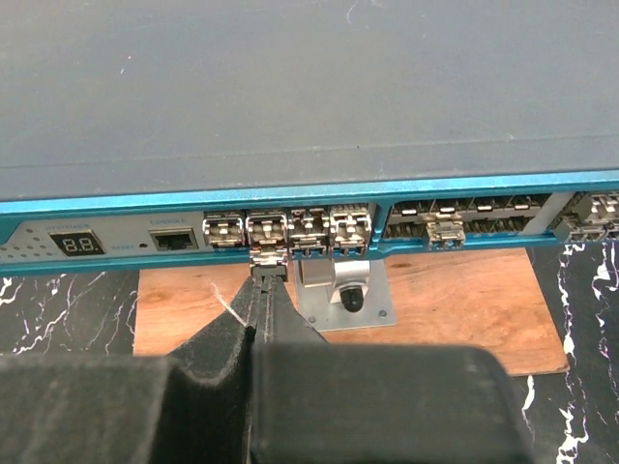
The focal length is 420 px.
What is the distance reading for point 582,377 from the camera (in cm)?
44.2

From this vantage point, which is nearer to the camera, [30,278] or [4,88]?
[4,88]

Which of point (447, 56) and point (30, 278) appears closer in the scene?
point (447, 56)

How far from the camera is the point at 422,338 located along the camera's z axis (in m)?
0.437

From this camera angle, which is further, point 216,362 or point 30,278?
point 30,278

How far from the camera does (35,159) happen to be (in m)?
0.142

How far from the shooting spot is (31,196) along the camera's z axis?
0.132m

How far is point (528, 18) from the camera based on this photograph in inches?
8.08

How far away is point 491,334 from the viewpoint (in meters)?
0.445

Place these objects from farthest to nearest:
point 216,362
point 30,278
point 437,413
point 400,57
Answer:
point 30,278, point 400,57, point 216,362, point 437,413

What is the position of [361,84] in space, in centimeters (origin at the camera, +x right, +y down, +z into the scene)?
(2.1, -6.0, 17.2)

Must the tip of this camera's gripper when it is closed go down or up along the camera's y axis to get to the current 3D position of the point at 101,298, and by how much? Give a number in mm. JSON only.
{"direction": "down", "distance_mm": 54}

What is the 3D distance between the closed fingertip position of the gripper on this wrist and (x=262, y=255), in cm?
1.1

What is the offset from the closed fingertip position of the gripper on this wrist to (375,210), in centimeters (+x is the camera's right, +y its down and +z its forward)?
(4.0, -2.7, 0.3)

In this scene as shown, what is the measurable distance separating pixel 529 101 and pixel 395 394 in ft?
0.561

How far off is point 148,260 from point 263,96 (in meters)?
0.079

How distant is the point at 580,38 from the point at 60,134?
226mm

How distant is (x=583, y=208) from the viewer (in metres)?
0.156

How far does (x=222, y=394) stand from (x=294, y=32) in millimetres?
183

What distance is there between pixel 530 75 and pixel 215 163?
13.5 cm

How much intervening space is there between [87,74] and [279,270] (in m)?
0.116

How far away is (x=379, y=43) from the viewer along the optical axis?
0.623 ft

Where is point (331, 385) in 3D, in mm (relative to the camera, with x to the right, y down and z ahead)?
(2, 12, 32)

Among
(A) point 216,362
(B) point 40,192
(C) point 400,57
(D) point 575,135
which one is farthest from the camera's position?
(C) point 400,57

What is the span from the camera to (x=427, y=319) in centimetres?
44.7

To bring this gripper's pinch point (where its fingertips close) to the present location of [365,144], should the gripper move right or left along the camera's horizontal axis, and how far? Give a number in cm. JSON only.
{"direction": "right", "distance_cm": 3.6}

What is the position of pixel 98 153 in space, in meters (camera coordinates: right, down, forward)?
(-0.075, -0.028, 0.145)
